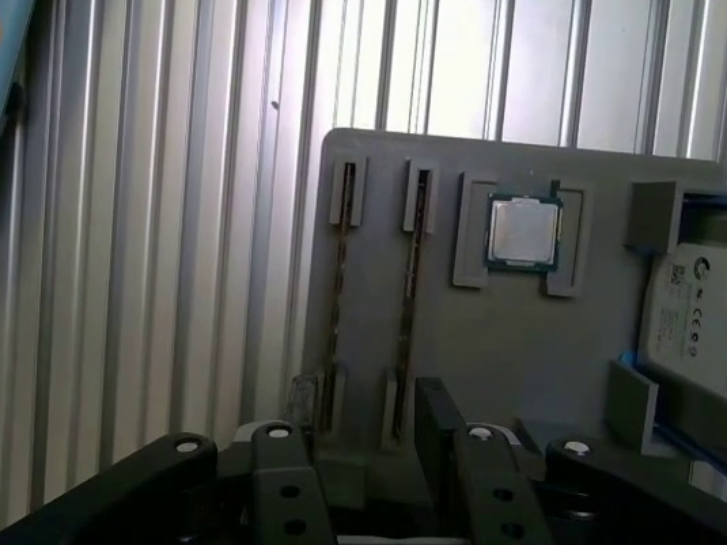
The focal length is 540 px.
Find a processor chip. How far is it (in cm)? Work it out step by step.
Location: (522, 233)
Edge pixels: (520, 269), (527, 196)
Span in pixels = √((527 - 520)² + (269 - 196)²) = 73 px
Real span ≈ 3.6 cm
Depth = focal length · real span / span in pixels = 540 · 3.6 / 73 = 26.6 cm
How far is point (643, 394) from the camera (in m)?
0.25
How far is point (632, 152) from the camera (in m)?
0.27
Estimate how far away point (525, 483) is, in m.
0.09
